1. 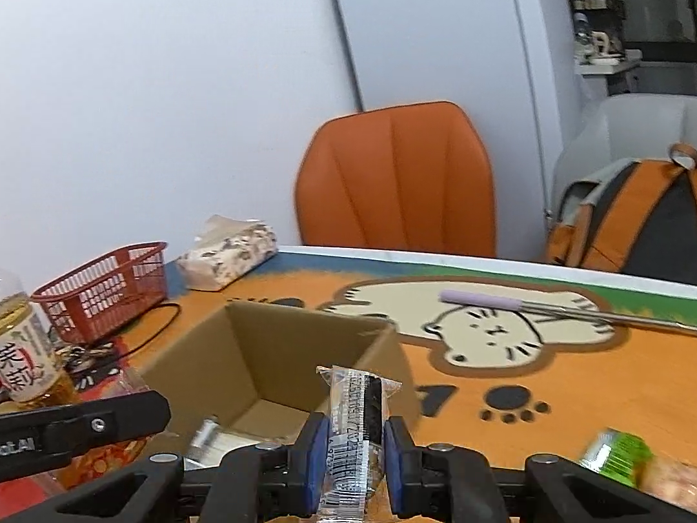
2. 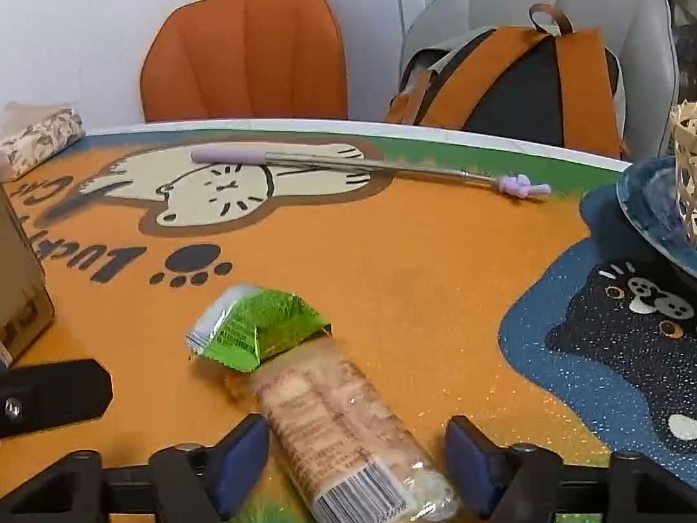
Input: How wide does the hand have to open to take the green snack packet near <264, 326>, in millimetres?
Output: 51 millimeters
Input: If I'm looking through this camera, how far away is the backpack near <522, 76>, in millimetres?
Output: 559 millimeters
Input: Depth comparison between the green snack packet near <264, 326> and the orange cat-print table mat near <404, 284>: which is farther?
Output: the orange cat-print table mat
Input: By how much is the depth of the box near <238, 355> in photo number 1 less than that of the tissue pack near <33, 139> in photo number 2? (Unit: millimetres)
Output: 145 millimeters
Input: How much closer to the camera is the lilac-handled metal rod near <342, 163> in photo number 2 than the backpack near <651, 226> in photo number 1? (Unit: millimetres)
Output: 286 millimeters
